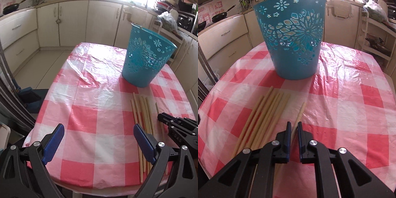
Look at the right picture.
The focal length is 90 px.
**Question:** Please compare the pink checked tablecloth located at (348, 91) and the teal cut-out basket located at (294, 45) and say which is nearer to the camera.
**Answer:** the teal cut-out basket

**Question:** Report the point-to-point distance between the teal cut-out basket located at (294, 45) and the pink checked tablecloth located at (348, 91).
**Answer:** Straight line: 0.128 m.

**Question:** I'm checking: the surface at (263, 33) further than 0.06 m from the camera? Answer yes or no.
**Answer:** yes

